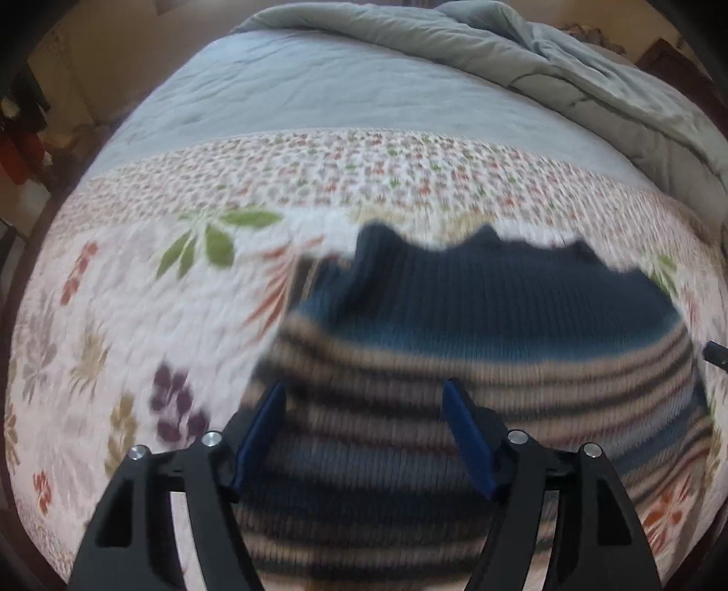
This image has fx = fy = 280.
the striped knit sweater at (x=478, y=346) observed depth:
17.8 cm
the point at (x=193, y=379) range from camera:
18.7 cm
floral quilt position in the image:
(x=137, y=318)
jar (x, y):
Can't see any jar
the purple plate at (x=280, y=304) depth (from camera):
Can't see any purple plate
